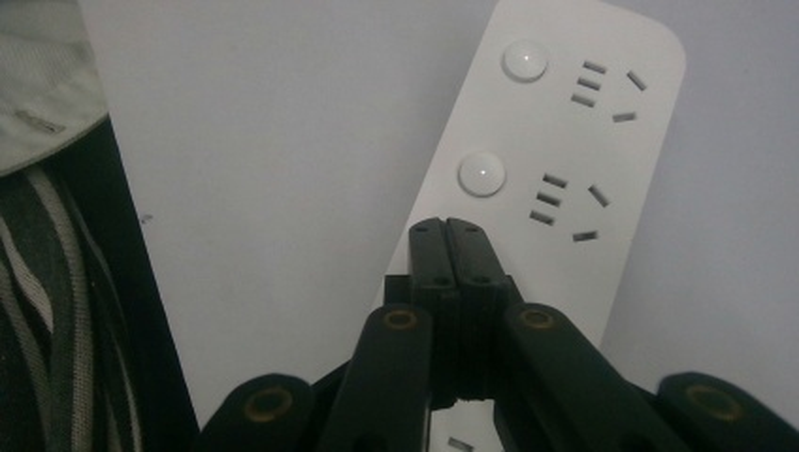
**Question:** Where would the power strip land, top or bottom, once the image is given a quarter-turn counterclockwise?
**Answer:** Top

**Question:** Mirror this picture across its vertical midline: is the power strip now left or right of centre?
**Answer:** Left

